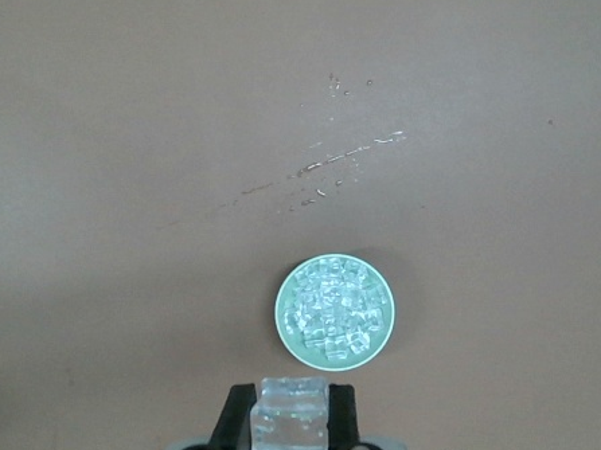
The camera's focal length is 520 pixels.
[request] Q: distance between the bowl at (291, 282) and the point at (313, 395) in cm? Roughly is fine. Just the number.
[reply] 44
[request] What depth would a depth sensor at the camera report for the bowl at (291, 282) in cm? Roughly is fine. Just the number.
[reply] 59
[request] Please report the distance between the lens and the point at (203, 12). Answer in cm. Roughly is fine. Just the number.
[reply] 61
